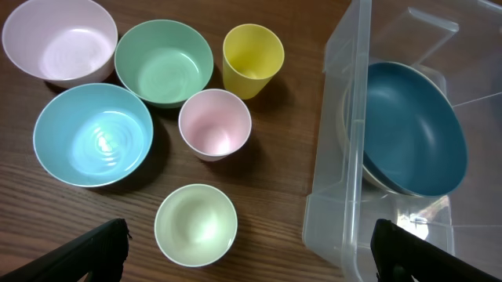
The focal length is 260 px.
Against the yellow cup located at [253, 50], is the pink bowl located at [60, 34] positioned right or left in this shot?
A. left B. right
A. left

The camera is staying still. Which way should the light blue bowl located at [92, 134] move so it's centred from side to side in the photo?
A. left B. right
B. right

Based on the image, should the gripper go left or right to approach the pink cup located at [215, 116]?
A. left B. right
A. left

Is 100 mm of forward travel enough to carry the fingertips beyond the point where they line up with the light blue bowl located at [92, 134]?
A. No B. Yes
A. No

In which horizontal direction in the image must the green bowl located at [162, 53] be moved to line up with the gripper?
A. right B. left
A. right

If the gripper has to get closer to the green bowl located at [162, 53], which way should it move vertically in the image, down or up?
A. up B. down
A. up

